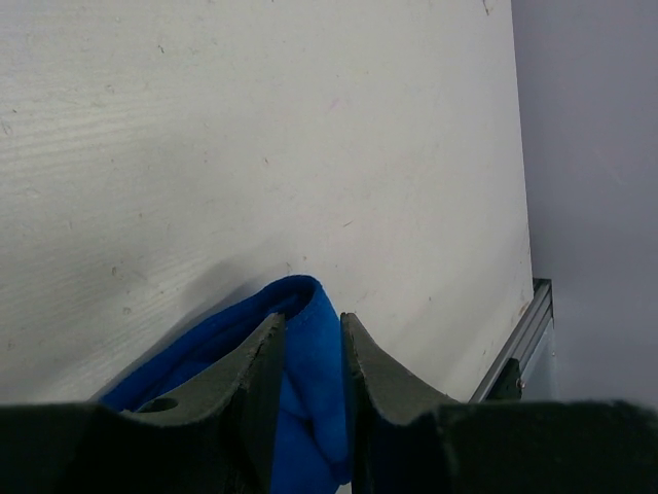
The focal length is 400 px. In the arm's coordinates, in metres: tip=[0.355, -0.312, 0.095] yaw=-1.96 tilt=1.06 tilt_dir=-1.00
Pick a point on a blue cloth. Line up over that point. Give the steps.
Blue cloth: at (309, 465)
Going straight down, the gripper lands at: (199, 292)
Gap right in the picture ≈ 0.067 m
Gap up in the picture ≈ -0.115 m
Picture right, in the arm's axes = (cos(yaw), sin(yaw)) = (cos(-1.96), sin(-1.96)) = (-0.379, -0.925)
Picture up, in the arm's axes = (-sin(yaw), cos(yaw)) = (0.925, -0.379)
Move = gap right × picture right + gap up × picture up = 0.067 × (-0.379, -0.925) + (-0.115) × (0.925, -0.379) = (-0.132, -0.018) m
New position = tip + move = (0.355, -0.312) + (-0.132, -0.018) = (0.223, -0.330) m
Length of the move = √((-0.132)² + (-0.018)²) = 0.133 m
Lined up to begin with (within 0.02 m)? 0.133 ≥ 0.02, so no
